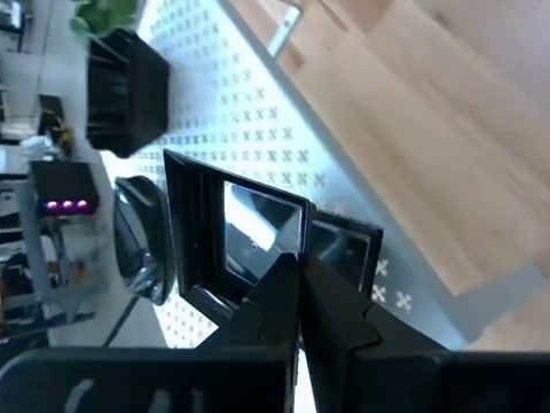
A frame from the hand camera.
- Please tell me the depth of the point at (377, 25) as seen from the camera. I need it in cm.
- Approximately 30.4 cm.
- Of the point at (158, 236) and the point at (75, 118), which is a longer way from the camera?
- The point at (75, 118).
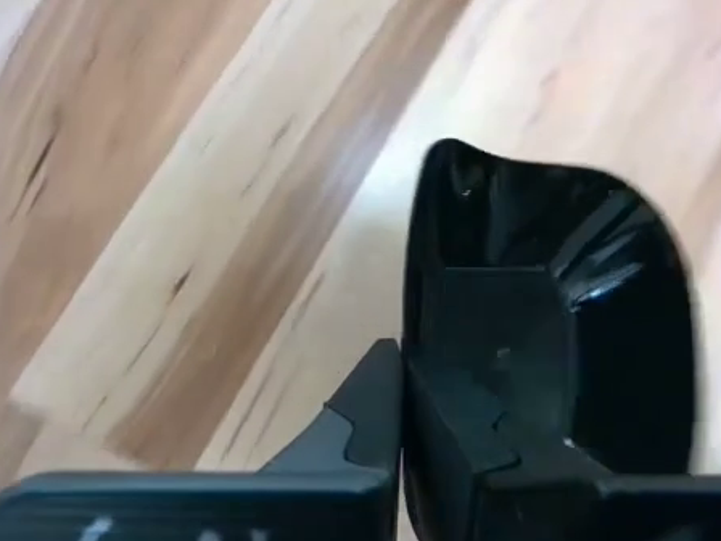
- Please tell me the depth of the point at (156, 454) as seen from the camera. I need it in cm.
- Approximately 12.0 cm.
- Of the point at (639, 50) and the point at (144, 33), which is a longer way from the camera?
- The point at (639, 50).
